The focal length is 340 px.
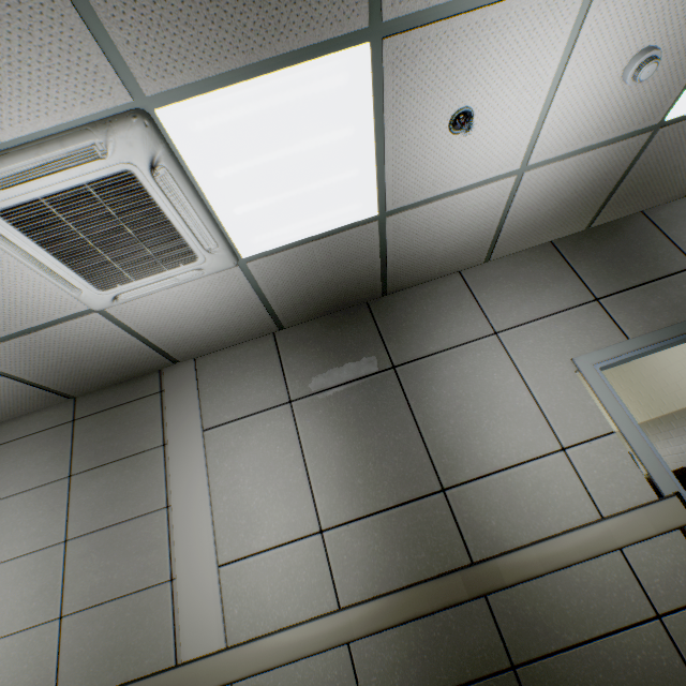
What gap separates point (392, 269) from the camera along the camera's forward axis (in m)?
2.88

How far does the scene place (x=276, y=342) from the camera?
3.15 metres

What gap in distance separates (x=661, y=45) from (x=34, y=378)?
466cm

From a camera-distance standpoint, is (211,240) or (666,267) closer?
(211,240)

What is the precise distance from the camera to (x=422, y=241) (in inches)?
105

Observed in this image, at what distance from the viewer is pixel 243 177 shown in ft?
5.88

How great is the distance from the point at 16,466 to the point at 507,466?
4.02 metres

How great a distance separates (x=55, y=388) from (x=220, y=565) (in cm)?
204

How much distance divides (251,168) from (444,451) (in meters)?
2.26

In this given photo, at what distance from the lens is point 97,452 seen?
2908 millimetres

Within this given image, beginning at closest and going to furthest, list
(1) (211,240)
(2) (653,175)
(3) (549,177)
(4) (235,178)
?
1. (4) (235,178)
2. (1) (211,240)
3. (3) (549,177)
4. (2) (653,175)

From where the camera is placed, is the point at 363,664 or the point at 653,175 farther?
the point at 653,175

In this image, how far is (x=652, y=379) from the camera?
4.61 m

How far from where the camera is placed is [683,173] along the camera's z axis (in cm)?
290

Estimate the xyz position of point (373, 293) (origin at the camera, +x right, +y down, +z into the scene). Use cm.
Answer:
(28, -45, 310)

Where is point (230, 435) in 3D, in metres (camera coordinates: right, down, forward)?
(-0.92, 0.77, 2.83)

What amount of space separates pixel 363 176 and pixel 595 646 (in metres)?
3.07

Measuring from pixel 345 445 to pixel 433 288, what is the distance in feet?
5.32

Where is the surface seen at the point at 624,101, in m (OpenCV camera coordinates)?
(1.71, -1.47, 2.09)

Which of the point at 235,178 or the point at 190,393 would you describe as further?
the point at 190,393

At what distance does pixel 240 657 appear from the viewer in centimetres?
216

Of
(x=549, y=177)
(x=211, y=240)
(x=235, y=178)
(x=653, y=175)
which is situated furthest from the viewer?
(x=653, y=175)

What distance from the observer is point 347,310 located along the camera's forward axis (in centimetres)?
320
